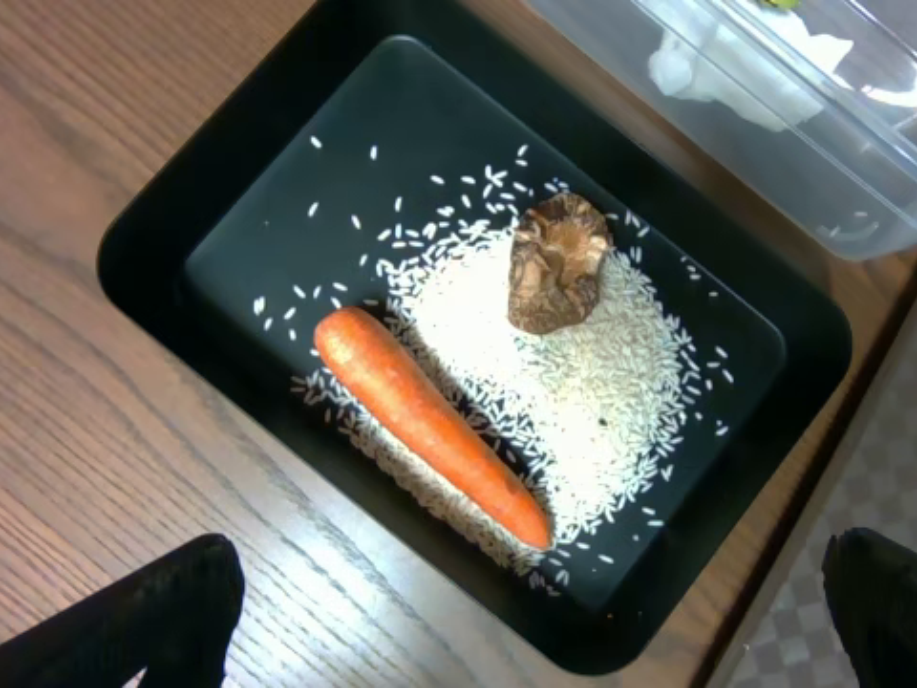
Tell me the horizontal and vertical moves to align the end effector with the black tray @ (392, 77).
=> Left 2.7 in, then up 2.2 in
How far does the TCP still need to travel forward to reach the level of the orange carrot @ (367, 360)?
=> 6.1 in
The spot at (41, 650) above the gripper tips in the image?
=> No
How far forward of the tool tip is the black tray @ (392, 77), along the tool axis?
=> 9.9 in
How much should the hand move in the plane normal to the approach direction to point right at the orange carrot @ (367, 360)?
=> Left 2.7 in, then down 1.8 in
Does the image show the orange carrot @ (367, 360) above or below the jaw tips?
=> Above
